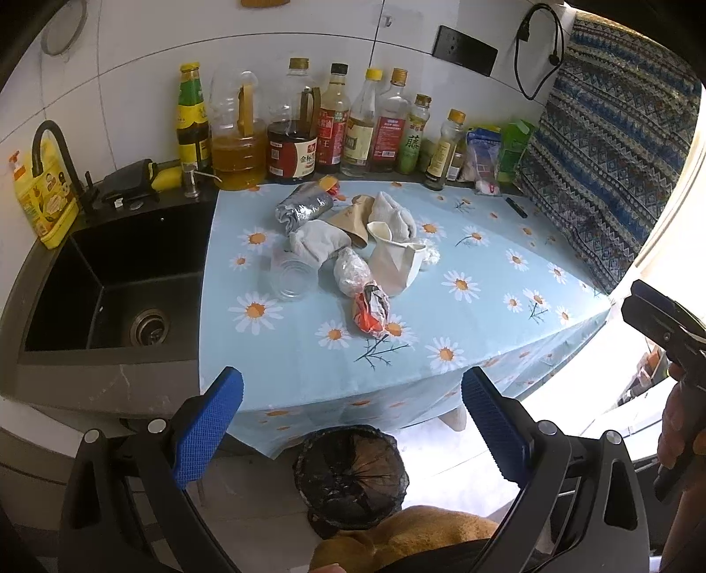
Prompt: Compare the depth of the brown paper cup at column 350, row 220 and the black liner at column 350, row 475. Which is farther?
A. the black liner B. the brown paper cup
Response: A

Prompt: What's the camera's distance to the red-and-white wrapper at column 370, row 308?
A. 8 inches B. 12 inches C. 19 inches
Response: B

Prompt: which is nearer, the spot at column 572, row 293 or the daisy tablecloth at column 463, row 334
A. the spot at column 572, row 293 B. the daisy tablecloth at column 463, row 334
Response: B

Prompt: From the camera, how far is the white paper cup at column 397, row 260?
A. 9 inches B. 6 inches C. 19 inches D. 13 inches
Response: D

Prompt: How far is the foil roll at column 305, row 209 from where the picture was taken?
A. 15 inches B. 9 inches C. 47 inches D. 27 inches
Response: A

